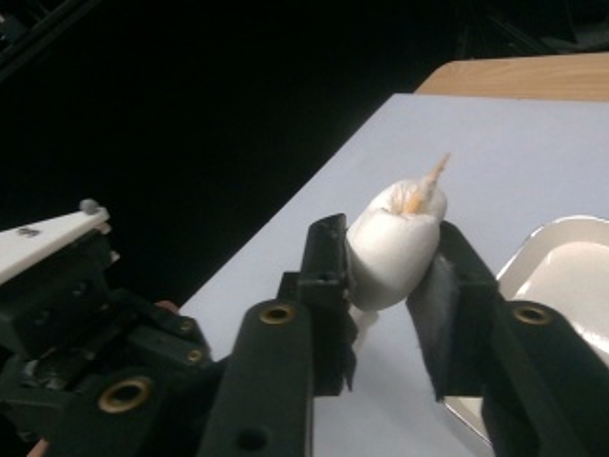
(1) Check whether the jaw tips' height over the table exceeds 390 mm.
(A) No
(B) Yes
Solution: A
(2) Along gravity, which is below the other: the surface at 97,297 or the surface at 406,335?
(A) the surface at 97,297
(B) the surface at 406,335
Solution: B
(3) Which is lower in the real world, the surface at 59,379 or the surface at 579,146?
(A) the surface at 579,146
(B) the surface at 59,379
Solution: A
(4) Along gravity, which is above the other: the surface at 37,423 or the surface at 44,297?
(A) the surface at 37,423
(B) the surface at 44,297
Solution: B
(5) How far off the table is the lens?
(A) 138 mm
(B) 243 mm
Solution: B
